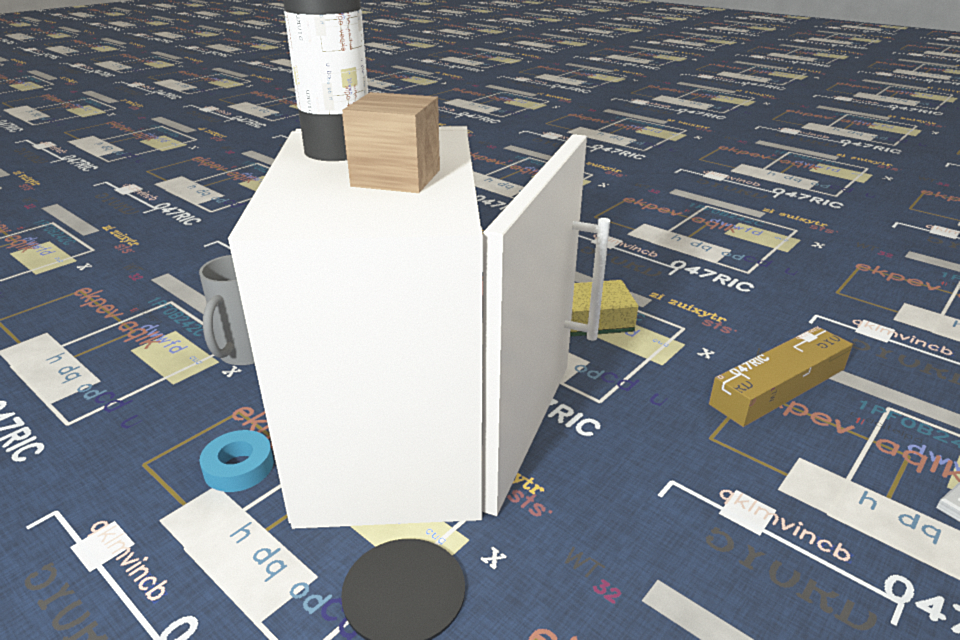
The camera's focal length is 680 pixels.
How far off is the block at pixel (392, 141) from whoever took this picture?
~50.2 centimeters.

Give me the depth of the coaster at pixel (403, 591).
~53.4 centimeters.

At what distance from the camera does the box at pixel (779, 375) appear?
~71.8 centimeters.

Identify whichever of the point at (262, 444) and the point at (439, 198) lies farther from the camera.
The point at (262, 444).

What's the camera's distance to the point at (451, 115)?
~169.4 centimeters.

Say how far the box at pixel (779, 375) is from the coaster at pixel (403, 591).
~44.6 centimeters.

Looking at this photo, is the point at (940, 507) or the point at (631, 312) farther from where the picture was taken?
The point at (631, 312).

